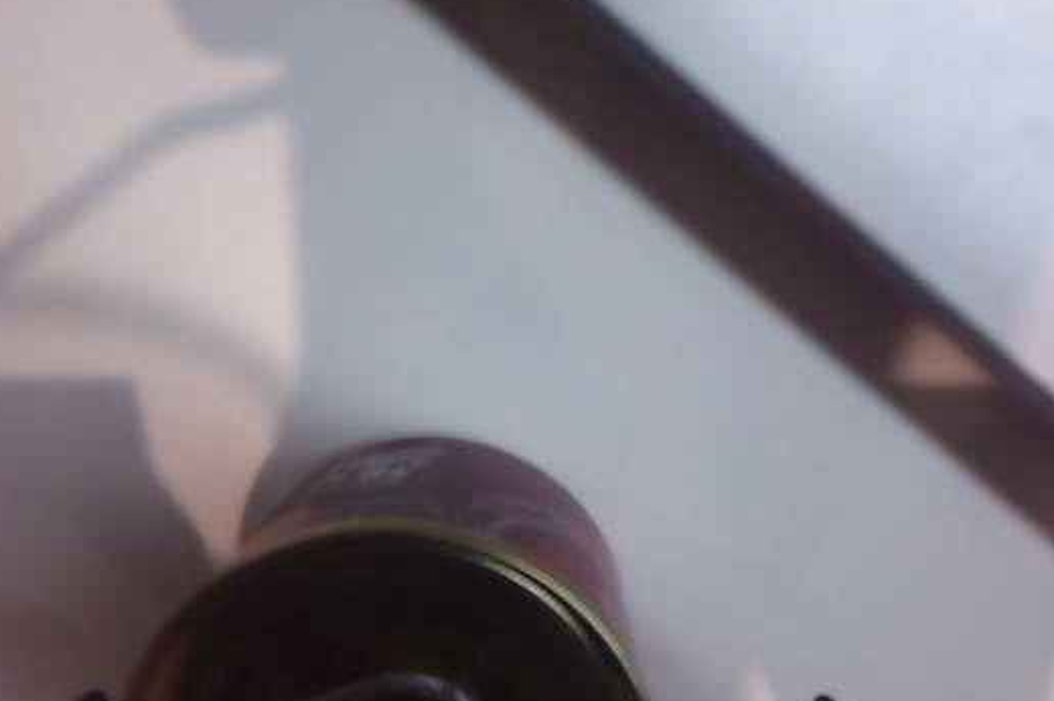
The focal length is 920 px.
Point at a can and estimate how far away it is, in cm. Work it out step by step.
Pixel: (404, 679)
Opposite edges: (151, 649), (627, 649)
Apparent size = 627 - 151 = 476 px
Real size: about 4.9 cm
Distance = focal length * real size / apparent size = 920 * 4.9 / 476 = 9.5 cm
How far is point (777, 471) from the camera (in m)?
0.128
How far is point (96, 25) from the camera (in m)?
0.119
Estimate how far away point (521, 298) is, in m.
0.124
